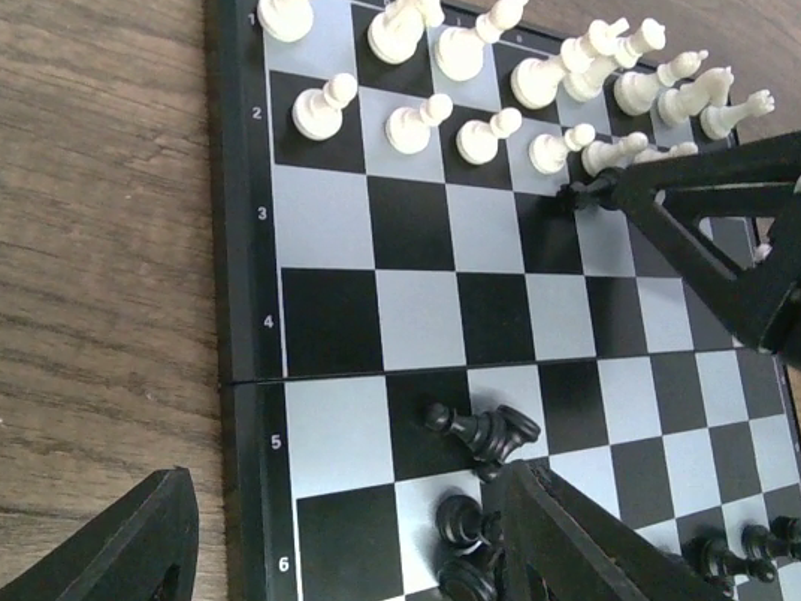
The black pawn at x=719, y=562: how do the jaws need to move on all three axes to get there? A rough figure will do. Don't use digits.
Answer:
Six inches right, five inches down, three inches forward
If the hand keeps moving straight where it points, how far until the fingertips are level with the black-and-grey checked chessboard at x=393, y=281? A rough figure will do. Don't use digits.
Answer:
Four inches
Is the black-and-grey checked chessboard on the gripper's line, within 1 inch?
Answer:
Yes
